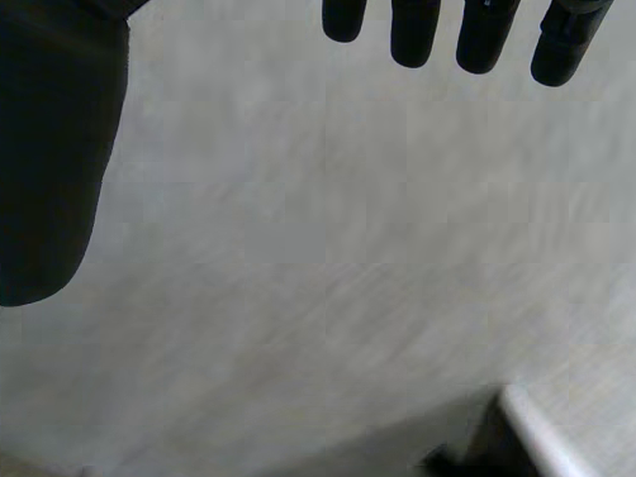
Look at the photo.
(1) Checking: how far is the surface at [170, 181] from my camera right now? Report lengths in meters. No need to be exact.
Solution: 0.71 m
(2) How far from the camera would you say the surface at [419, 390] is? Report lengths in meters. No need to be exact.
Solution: 1.04 m
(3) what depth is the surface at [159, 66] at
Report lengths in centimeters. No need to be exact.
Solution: 63 cm
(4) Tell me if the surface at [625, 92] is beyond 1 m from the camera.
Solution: no
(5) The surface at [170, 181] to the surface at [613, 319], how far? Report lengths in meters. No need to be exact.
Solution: 0.91 m
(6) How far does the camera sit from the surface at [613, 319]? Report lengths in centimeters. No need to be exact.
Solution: 102 cm
